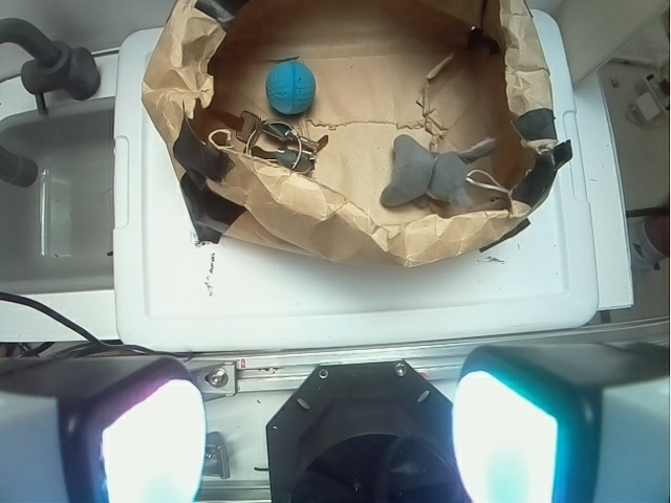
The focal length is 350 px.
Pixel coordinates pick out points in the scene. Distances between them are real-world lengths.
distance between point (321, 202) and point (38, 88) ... 31 centimeters
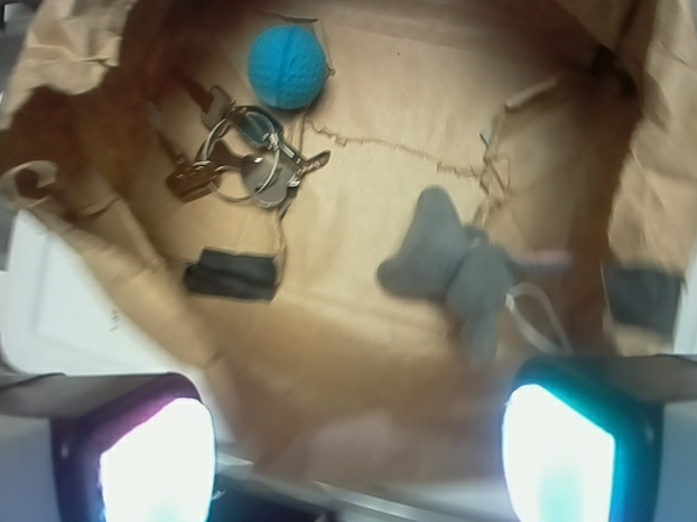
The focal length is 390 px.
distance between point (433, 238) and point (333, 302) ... 7 centimeters
